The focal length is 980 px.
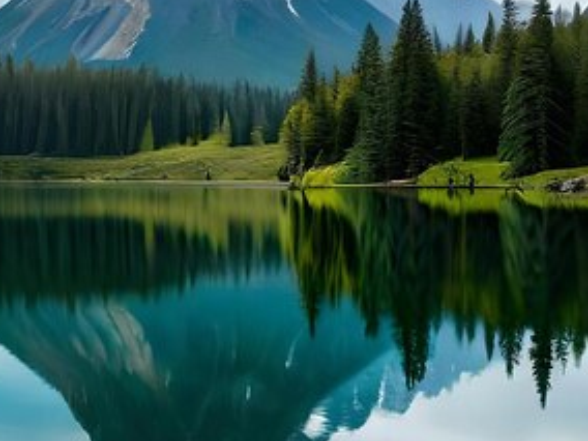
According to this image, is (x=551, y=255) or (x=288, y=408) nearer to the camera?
(x=288, y=408)

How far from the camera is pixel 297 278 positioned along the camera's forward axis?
166 ft

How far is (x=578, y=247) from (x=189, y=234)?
31.3 meters

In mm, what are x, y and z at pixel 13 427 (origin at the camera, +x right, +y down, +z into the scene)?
(-6913, 5096, 24425)

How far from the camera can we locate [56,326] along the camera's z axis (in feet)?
124

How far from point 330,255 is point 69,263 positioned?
15.3 metres

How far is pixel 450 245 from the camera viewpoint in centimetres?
5958

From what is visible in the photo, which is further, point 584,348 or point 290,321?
point 290,321

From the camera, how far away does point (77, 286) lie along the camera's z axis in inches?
1886

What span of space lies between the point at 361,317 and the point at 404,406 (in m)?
12.4

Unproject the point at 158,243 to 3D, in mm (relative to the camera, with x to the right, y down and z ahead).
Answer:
(-9603, 1612, 69685)

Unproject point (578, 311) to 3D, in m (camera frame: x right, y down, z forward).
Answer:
(10.61, 3.39, 36.96)

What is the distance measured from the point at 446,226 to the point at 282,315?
34.5 metres

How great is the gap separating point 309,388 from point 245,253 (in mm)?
34269

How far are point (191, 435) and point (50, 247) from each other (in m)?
45.1

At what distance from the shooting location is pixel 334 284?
47.5m

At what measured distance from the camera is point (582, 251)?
54.5 metres

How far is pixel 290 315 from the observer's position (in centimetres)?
3961

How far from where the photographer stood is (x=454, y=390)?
26671mm

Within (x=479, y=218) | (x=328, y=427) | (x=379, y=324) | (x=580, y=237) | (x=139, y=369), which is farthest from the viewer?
(x=479, y=218)

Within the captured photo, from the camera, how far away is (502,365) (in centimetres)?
2925

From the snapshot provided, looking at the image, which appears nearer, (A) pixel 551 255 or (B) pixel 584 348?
(B) pixel 584 348

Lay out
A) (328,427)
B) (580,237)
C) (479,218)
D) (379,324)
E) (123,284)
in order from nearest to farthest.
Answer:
(328,427) → (379,324) → (123,284) → (580,237) → (479,218)
